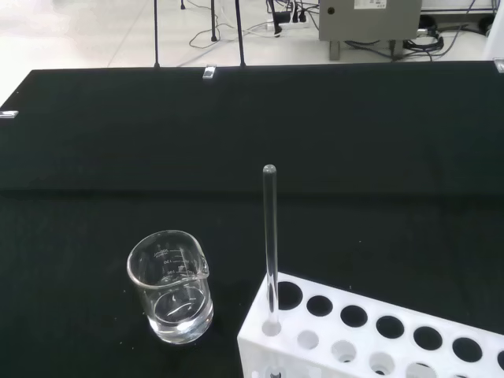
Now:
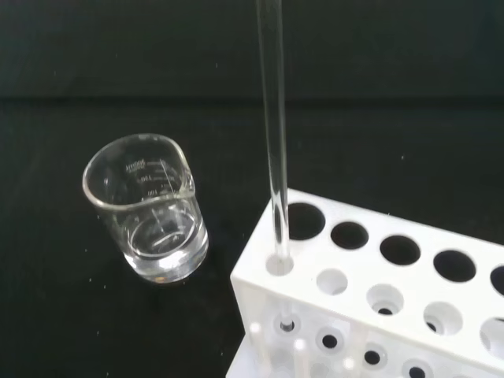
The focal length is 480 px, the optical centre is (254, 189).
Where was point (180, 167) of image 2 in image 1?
[197, 254]
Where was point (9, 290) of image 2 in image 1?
[55, 352]
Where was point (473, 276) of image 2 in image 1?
[402, 334]
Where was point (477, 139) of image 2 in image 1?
[416, 228]
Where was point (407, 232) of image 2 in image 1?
[358, 303]
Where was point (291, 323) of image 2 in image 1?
[279, 373]
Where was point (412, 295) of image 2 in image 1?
[361, 348]
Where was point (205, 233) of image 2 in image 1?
[211, 303]
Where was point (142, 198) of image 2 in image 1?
[164, 277]
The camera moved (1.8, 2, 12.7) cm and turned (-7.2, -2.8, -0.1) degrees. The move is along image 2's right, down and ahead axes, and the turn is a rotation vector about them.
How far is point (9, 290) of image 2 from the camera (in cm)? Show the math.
Same point in image 1: (55, 352)
Lens distortion: small
Without the rotation = (55, 352) rotated by (7.2, 2.8, 0.1) degrees = (88, 285)
Disparity in x = 88 - 9 = 79 px
Pixels from centre = 88 - 254 = -166 px
Depth = (focal length * move right - pixels from centre * move ahead) / disparity = (480 * 1.8 - (-166) * 12.7) / 79 = (864 - (-2108.2)) / 79 = 2972.2 / 79 = 37.6 cm
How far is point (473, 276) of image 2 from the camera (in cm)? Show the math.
Same point in image 1: (402, 334)
Lens distortion: small
Without the rotation = (402, 334) rotated by (7.2, 2.8, 0.1) degrees = (423, 272)
Disparity in x = 423 - 473 = -50 px
Pixels from centre = 423 - 254 = 169 px
Depth = (focal length * move right - pixels from centre * move ahead) / disparity = (480 * 1.8 - 169 * 12.7) / (-50) = (864 - 2146.3) / (-50) = -1282.3 / (-50) = 25.6 cm
